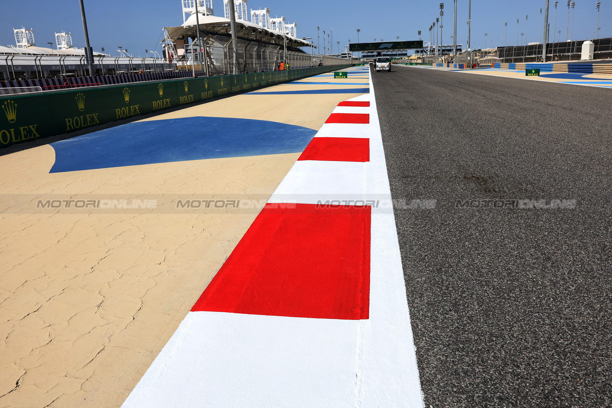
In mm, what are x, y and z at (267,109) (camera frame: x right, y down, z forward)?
(-1276, -3091, 13609)

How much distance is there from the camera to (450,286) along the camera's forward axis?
2.59 metres

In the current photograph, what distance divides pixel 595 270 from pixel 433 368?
155 centimetres

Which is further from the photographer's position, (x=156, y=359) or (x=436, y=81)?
(x=436, y=81)

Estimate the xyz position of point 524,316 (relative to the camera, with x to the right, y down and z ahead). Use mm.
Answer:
(1184, 614, 2256)

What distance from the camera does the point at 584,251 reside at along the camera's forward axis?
2.99 meters

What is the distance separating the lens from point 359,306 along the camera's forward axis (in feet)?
8.14

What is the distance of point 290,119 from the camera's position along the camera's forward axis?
36.6ft

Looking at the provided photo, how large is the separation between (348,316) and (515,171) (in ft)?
12.3

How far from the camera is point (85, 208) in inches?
182

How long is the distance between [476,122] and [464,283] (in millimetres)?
7327

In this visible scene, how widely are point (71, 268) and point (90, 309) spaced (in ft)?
2.43

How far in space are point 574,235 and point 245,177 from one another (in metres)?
3.79

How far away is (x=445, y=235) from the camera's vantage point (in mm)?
3352

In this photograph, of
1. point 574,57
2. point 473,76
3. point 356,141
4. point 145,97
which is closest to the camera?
point 356,141

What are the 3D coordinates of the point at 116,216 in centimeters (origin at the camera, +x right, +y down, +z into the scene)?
(-196, 13, 429)

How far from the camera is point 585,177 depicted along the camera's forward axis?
4758mm

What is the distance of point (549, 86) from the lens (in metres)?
18.7

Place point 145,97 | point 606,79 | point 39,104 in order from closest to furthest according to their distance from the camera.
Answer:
1. point 39,104
2. point 145,97
3. point 606,79

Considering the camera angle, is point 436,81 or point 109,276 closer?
point 109,276

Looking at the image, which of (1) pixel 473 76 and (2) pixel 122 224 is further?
(1) pixel 473 76

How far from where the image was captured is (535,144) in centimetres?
658

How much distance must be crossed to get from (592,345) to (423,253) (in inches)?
47.6
